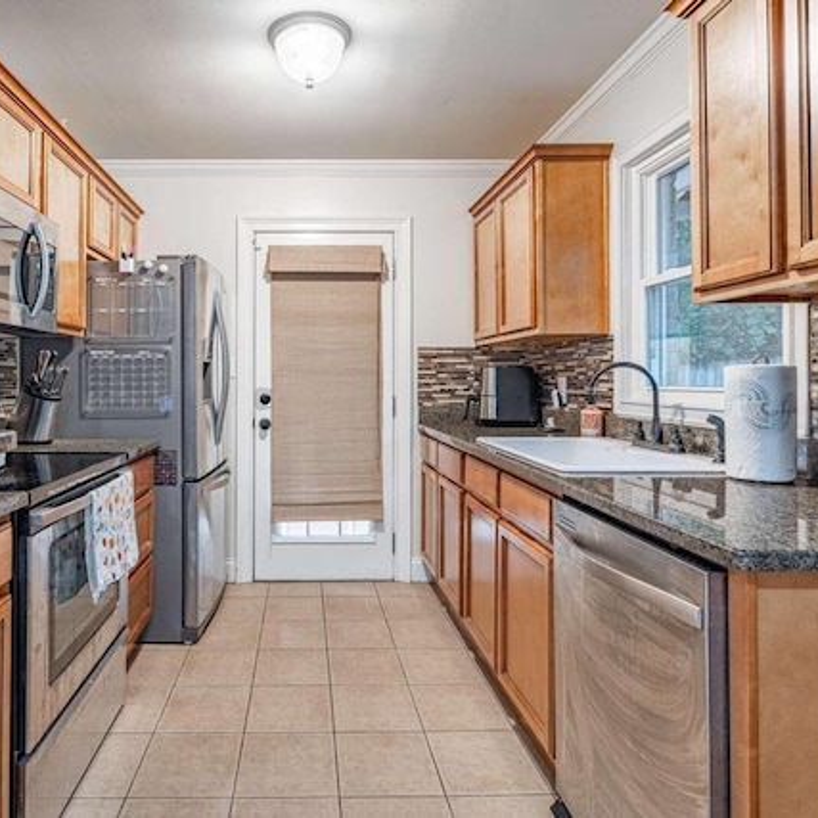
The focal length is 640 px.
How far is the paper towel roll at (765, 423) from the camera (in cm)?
148.7
